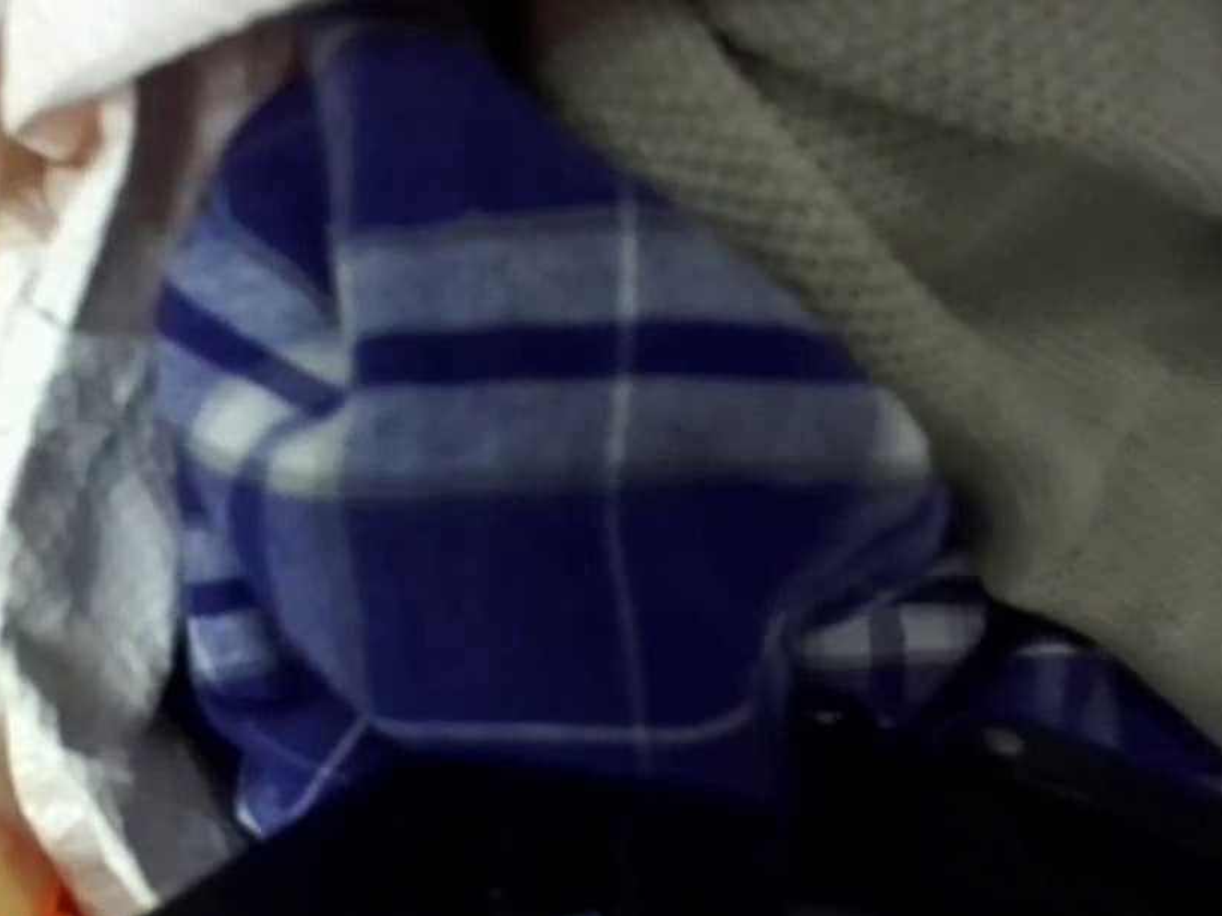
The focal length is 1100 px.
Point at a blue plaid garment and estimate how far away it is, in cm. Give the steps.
Position in the image: (567, 504)
Opposite edges: (549, 124), (593, 768)
Size in pixels = sqrt((593 - 549)^2 + (768 - 124)^2) = 646 px
Real size: about 6.2 cm
Depth = focal length * real size / size in pixels = 1100 * 6.2 / 646 = 10.6 cm
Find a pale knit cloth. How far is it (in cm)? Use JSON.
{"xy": [1180, 437], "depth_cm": 14.7}
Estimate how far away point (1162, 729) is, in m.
0.16
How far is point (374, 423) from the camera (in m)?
0.10
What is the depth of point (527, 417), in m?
0.10
